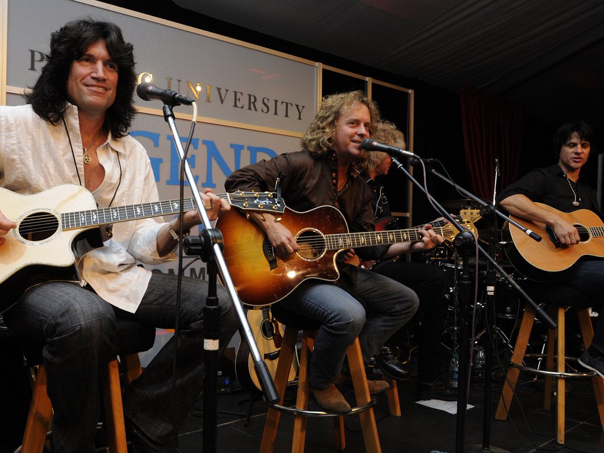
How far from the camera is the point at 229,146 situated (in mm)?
4164

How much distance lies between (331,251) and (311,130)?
2.66ft

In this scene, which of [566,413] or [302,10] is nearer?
[566,413]

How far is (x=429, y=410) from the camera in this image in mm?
3364

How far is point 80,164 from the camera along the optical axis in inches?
81.5

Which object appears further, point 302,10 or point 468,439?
point 302,10

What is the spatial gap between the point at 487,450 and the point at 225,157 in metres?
2.84

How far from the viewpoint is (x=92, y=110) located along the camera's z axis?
2.16 meters

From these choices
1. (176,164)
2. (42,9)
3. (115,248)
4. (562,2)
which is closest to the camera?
(115,248)

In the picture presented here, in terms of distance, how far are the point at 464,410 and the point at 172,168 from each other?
274cm

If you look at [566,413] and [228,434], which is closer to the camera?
[228,434]

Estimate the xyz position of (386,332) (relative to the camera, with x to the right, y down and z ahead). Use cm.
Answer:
(48, 60, 279)

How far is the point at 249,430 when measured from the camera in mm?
2871

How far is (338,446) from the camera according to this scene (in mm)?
2595

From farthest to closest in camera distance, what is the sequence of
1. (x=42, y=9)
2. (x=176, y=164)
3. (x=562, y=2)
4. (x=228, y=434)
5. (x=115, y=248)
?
(x=562, y=2), (x=176, y=164), (x=42, y=9), (x=228, y=434), (x=115, y=248)

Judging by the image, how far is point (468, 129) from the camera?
718 centimetres

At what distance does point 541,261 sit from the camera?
301cm

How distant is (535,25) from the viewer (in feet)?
17.2

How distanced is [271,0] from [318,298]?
3.42m

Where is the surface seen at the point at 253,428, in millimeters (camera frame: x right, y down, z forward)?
(-288, 1190, 2904)

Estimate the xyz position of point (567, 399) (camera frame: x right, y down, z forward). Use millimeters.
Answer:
(2001, 1302, 3759)

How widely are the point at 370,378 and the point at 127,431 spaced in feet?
6.72

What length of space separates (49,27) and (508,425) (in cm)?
397
